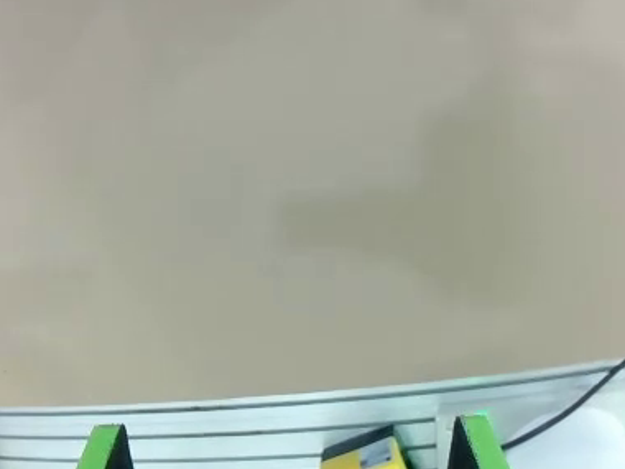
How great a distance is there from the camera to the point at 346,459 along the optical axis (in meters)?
0.495

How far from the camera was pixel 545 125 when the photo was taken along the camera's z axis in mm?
293

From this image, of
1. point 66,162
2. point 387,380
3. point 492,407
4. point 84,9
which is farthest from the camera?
point 492,407

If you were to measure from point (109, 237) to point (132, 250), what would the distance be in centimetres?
1.6

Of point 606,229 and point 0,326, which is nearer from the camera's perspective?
point 606,229

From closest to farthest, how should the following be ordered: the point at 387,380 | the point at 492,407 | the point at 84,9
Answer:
the point at 84,9 < the point at 387,380 < the point at 492,407

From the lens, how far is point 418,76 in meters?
0.291

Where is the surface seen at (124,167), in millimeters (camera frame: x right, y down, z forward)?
(-104, -38, 318)

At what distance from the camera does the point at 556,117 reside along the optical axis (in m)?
0.291

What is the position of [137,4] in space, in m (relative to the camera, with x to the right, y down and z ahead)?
(-0.091, -0.122, 0.289)

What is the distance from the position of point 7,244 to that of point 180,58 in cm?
16.1

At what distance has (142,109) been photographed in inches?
12.08

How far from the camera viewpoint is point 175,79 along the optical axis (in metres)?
0.301

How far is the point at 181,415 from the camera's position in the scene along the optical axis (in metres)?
0.533

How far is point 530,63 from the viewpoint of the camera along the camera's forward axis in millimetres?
284

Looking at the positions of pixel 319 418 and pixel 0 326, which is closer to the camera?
pixel 0 326

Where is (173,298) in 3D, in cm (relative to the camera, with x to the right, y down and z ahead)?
(-8.1, 3.7, 34.1)

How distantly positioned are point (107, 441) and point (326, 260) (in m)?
0.212

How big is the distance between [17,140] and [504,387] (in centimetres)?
41.9

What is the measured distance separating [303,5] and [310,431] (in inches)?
15.02

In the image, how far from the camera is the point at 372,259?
12.74 inches

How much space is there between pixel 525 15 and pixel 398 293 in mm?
164

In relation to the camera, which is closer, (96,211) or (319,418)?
(96,211)
